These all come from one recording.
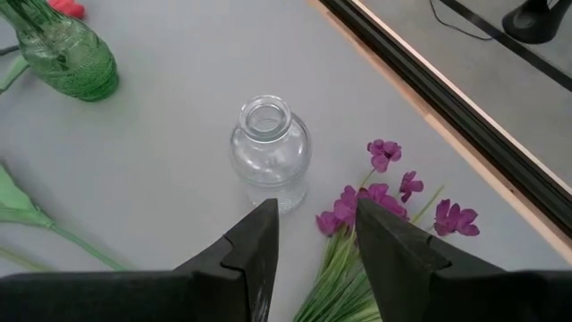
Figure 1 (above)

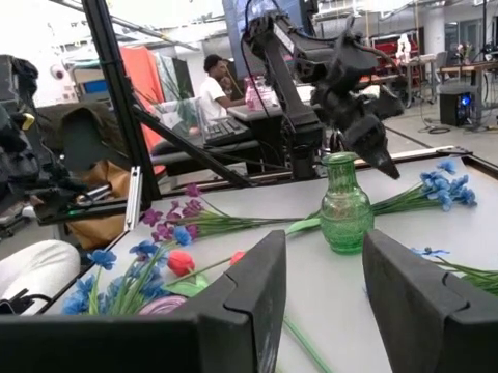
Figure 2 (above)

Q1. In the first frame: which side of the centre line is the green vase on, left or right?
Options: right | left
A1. left

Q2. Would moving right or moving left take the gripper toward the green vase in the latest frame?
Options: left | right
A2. right

